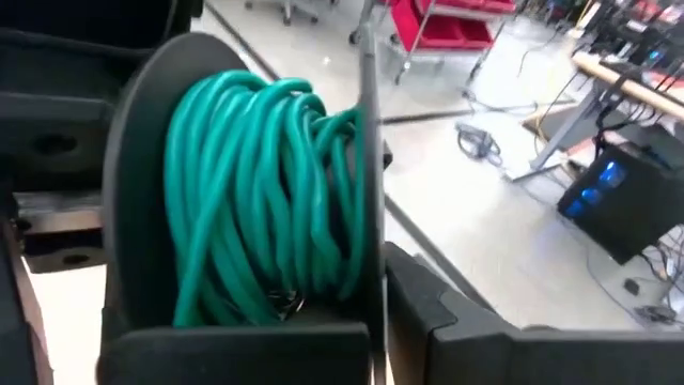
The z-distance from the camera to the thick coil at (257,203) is 0.08 meters.
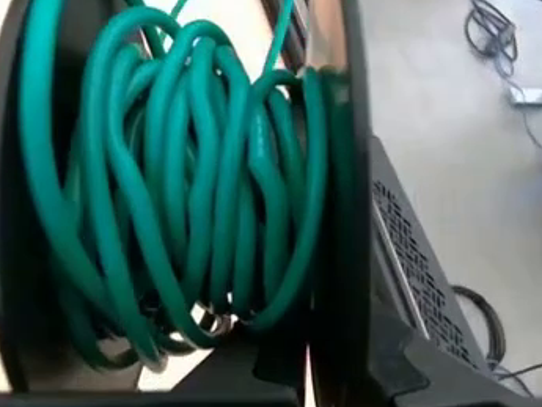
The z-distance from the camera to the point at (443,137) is 1.90 meters.
